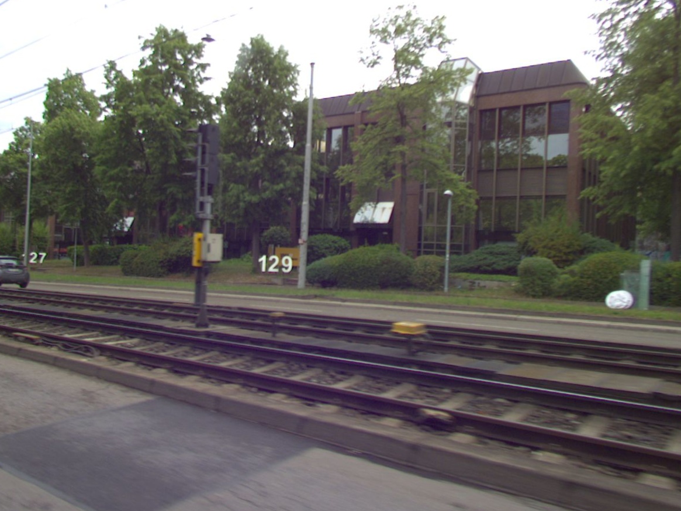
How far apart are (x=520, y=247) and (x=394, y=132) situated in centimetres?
926

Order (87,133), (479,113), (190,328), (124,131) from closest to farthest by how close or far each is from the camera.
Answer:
(190,328), (479,113), (124,131), (87,133)

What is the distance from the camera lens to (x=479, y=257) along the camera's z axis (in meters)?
29.3

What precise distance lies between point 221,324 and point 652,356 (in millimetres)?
7243

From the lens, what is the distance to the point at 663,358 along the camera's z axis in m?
8.73

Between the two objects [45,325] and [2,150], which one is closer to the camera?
[45,325]

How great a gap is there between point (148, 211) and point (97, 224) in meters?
4.95

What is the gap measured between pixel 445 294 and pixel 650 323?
9.15 meters

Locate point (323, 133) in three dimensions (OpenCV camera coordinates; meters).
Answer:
(-1.00, -6.67, 32.62)

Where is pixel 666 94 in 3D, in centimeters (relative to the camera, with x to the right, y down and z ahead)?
(1171, -568, 2238)

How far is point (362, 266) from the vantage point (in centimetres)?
2604

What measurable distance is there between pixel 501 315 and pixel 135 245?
3450cm

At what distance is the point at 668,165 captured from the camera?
20.8 m

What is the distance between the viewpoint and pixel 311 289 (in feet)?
82.3

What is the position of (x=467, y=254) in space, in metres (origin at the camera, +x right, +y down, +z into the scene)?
(6.83, -0.10, 32.66)

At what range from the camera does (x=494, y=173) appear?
3206 cm

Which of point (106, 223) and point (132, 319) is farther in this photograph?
point (106, 223)

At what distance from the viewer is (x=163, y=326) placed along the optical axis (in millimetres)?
10678

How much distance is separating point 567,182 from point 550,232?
13.6 feet

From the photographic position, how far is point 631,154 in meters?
22.6

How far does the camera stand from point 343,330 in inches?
461

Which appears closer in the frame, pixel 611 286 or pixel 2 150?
pixel 611 286

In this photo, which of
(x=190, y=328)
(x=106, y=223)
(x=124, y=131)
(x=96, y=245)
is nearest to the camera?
(x=190, y=328)
